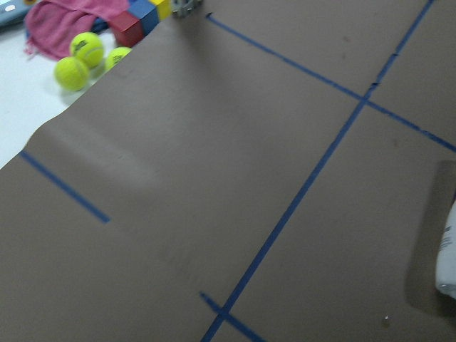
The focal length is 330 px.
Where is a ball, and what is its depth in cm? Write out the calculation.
Pixel: (70, 70)
Endpoints: (71, 57), (71, 90)
Apparent size = 90 - 57 = 33 px
Real size ≈ 6.5 cm
Distance = focal length × real size / apparent size = 330 × 6.5 / 33 = 65.0 cm
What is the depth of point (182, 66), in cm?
59.8
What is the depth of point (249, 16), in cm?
65.2
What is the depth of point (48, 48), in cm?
74.2
